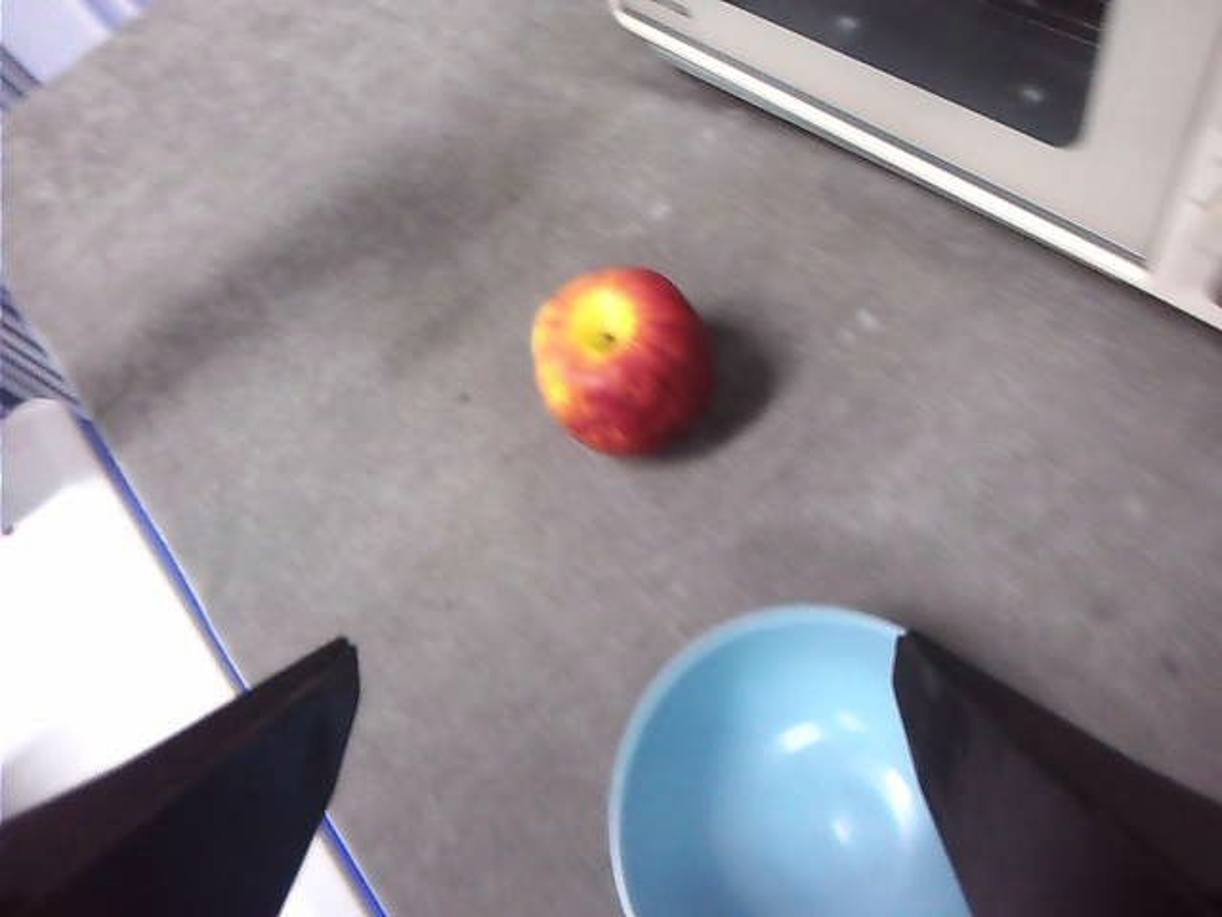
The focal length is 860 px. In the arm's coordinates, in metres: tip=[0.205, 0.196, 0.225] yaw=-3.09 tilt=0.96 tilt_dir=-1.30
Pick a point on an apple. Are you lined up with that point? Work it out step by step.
Apple: pixel (621, 362)
Going straight down, the gripper lands at: (798, 850)
Gap right in the image ~ -0.043 m
Gap up in the image ~ 0.162 m
Image right, in the arm's axes = (cos(yaw), sin(yaw)) = (cos(-3.09), sin(-3.09)) = (-0.999, -0.052)
Image up, in the arm's axes = (-sin(yaw), cos(yaw)) = (0.052, -0.999)
Move = gap right * image right + gap up * image up = -0.043 * (-0.999, -0.052) + 0.162 * (0.052, -0.999) = (0.051, -0.160) m
Goal = tip + move = (0.205, 0.196) + (0.051, -0.160) = (0.256, 0.036) m
Length of the move = sqrt(0.051**2 + (-0.160)**2) = 0.168 m
Lined up (within 0.02 m)? 0.168 >= 0.02, so no
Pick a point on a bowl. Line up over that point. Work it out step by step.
Bowl: pixel (783, 767)
Going straight down, the gripper lands at: (798, 850)
Gap right in the image ~ -0.002 m
Gap up in the image ~ 0.025 m
Image right, in the arm's axes = (cos(yaw), sin(yaw)) = (cos(-3.09), sin(-3.09)) = (-0.999, -0.052)
Image up, in the arm's axes = (-sin(yaw), cos(yaw)) = (0.052, -0.999)
Move = gap right * image right + gap up * image up = -0.002 * (-0.999, -0.052) + 0.025 * (0.052, -0.999) = (0.003, -0.025) m
Goal = tip + move = (0.205, 0.196) + (0.003, -0.025) = (0.208, 0.171) m
Length of the move = sqrt(0.003**2 + (-0.025)**2) = 0.025 m
Lined up before the move (within 0.02 m)? 0.025 >= 0.02, so no
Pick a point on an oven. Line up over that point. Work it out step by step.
Oven: pixel (993, 98)
Going straight down, the gripper lands at: (798, 850)
Gap right in the image ~ 0.102 m
Gap up in the image ~ 0.235 m
Image right, in the arm's axes = (cos(yaw), sin(yaw)) = (cos(-3.09), sin(-3.09)) = (-0.999, -0.052)
Image up, in the arm's axes = (-sin(yaw), cos(yaw)) = (0.052, -0.999)
Move = gap right * image right + gap up * image up = 0.102 * (-0.999, -0.052) + 0.235 * (0.052, -0.999) = (-0.090, -0.240) m
Goal = tip + move = (0.205, 0.196) + (-0.090, -0.240) = (0.115, -0.044) m
Length of the move = sqrt((-0.090)**2 + (-0.240)**2) = 0.256 m
Lined up before the move (within 0.02 m)? 0.256 >= 0.02, so no
